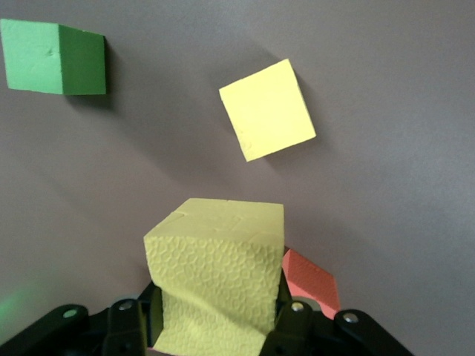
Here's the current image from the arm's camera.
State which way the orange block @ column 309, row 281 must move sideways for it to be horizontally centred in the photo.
left
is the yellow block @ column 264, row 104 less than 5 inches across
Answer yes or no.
yes
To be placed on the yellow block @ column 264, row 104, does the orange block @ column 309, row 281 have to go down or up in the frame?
up
